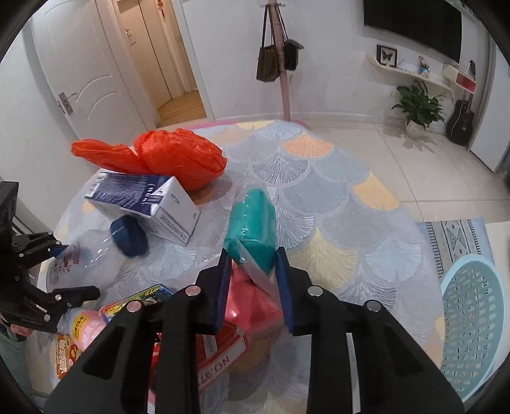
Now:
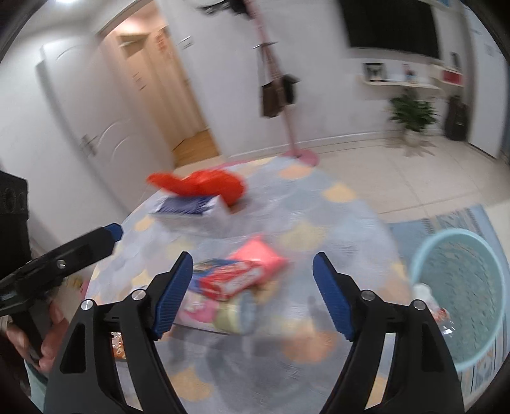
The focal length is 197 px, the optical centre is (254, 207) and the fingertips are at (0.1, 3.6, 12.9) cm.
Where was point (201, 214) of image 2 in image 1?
[145, 209]
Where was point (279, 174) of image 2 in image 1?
[280, 147]
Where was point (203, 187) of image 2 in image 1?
[149, 161]
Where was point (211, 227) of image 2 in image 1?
[163, 228]
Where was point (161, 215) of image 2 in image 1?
[98, 203]
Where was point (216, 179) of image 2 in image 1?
[171, 147]
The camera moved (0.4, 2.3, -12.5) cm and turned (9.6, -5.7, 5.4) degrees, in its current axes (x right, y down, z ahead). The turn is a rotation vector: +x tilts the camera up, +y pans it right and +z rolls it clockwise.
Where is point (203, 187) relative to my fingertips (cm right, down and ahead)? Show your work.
In image 1: (149, 161)
Lens distortion: too large to triangulate
Depth by eye ≈ 26.8 cm
Right of the camera ≈ -7.2 cm
Down from the camera ≈ -2.7 cm
From the fingertips = (right, down, depth) − fingertips = (-7.2, -2.7, 26.8) − (0.1, 3.6, 12.9) = (-7.3, -6.3, 13.9) cm
Between the fingers? no
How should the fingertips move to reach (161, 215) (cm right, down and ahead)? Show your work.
In image 1: (98, 203)
Lens distortion: too large to triangulate
Depth by eye ≈ 29.3 cm
Right of the camera ≈ -15.0 cm
Down from the camera ≈ 1.4 cm
From the fingertips = (right, down, depth) − fingertips = (-15.0, 1.4, 29.3) − (0.1, 3.6, 12.9) = (-15.1, -2.2, 16.4) cm
Between the fingers? no
